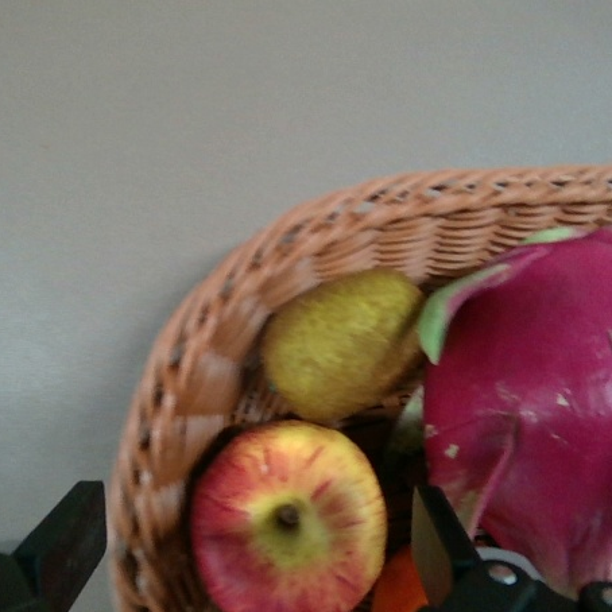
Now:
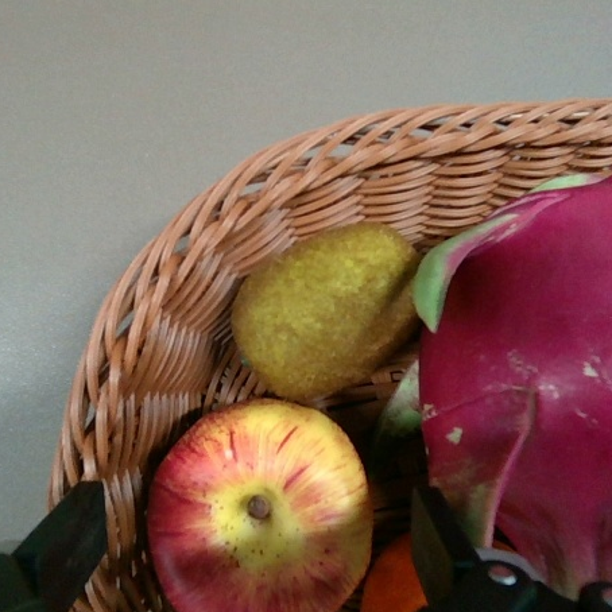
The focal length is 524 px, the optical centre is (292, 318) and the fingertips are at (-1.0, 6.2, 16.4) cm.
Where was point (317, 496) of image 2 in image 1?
[340, 506]
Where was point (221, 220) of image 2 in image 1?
[261, 267]
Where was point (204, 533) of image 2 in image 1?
[243, 536]
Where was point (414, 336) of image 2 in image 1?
[420, 366]
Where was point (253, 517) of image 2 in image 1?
[285, 524]
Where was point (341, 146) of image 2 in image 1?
[364, 203]
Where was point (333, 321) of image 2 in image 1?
[351, 356]
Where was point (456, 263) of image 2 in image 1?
[455, 306]
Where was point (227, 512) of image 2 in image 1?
[262, 519]
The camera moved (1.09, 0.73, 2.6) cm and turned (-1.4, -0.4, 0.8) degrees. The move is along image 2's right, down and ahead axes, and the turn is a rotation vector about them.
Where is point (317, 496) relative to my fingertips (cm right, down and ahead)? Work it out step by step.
Same point in image 1: (340, 506)
Lens distortion: small
With the camera's turn undone = (340, 506) rotated by (1.4, 0.4, -0.8) degrees = (346, 491)
Shift in x = 346 − 317 = 29 px
Pixels from centre = 346 − 292 = 54 px
Depth = (focal length × move right − pixels from centre × move ahead) ÷ shift = (524 × 1.09 − 54 × 2.6) ÷ 29 = (571.16 − 140.4) ÷ 29 = 430.76 ÷ 29 = 14.9 cm
Right of the camera = (x − centre x) × depth ÷ focal length = (317 − 292) × 14.9 ÷ 524 = 0.7 cm
Down from the camera = (y − centre y) × depth ÷ focal length = (496 − 318) × 14.9 ÷ 524 = 5.1 cm
From the fingertips = (right, down, depth) − fingertips = (0.7, 5.1, 14.9) − (-1.0, 6.2, 16.4) = (1.7, -1.1, -1.5) cm
If I closed now, would that point be between the fingertips? maybe
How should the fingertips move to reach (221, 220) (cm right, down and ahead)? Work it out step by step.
Same point in image 1: (261, 267)
Lens distortion: small
With the camera's turn undone = (261, 267) rotated by (1.4, 0.4, -0.8) degrees = (264, 254)
Shift in x = 264 − 221 = 43 px
Pixels from centre = 264 − 292 = -28 px
Depth = (focal length × move right − pixels from centre × move ahead) ÷ shift = (524 × 1.09 − (-28) × 2.6) ÷ 43 = (571.16 − (-72.8)) ÷ 43 = 643.96 ÷ 43 = 15.0 cm
Right of the camera = (x − centre x) × depth ÷ focal length = (221 − 292) × 15.0 ÷ 524 = -2.0 cm
Down from the camera = (y − centre y) × depth ÷ focal length = (220 − 318) × 15.0 ÷ 524 = -2.8 cm
From the fingertips = (right, down, depth) − fingertips = (-2.0, -2.8, 15.0) − (-1.0, 6.2, 16.4) = (-1.0, -9.0, -1.4) cm
If I closed now, would that point be between the fingertips? no
